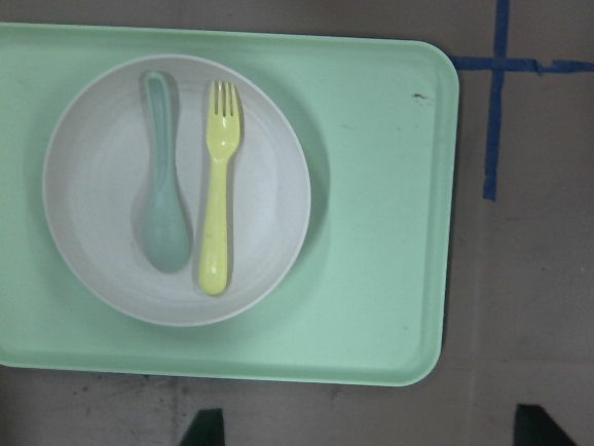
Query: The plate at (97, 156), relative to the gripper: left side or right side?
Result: Left, no doubt.
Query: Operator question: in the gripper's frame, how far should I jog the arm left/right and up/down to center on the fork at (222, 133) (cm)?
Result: Move 9.7 centimeters left and 12.4 centimeters up.
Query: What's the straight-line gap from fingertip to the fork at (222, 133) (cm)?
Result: My estimate: 26.7 centimeters.
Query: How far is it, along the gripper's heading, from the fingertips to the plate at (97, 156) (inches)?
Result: Approx. 8.7 inches.
